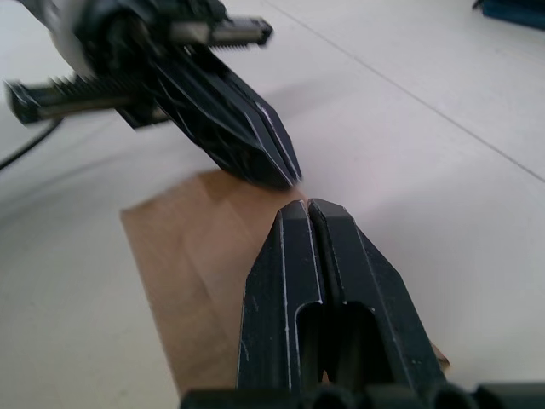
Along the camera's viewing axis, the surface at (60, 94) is 12.1 cm out.
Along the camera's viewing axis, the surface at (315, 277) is 6.3 cm out.
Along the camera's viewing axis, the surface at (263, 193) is 12.9 cm out.
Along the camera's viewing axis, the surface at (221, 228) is 12.1 cm out.
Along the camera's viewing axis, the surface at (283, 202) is 12.5 cm out.
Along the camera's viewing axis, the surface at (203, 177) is 14.4 cm out.
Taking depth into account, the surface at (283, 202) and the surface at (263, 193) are 0.9 cm apart.
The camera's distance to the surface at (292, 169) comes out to 12.3 cm.
